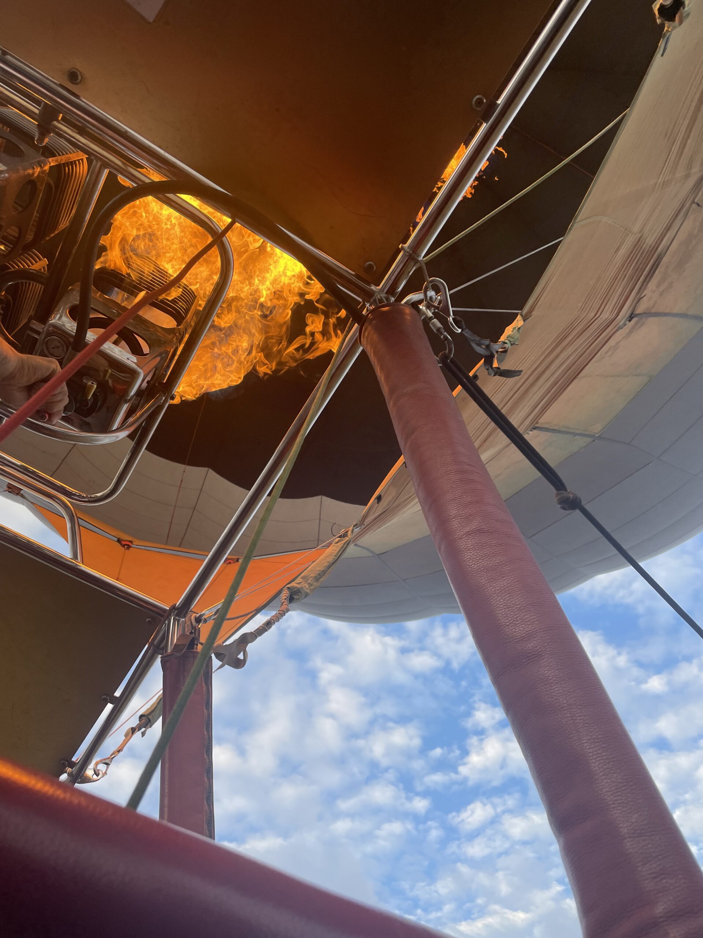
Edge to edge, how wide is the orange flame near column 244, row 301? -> 2.3 ft.
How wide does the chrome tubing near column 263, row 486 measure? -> 0.1 ft.
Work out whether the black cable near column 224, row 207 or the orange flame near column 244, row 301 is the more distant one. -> The orange flame.
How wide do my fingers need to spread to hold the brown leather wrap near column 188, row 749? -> 0.3 ft.
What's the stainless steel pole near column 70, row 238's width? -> 0.1 ft.
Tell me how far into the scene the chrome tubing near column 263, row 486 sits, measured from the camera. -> 6.4 ft.
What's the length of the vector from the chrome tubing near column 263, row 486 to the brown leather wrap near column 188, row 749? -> 1.9 ft.
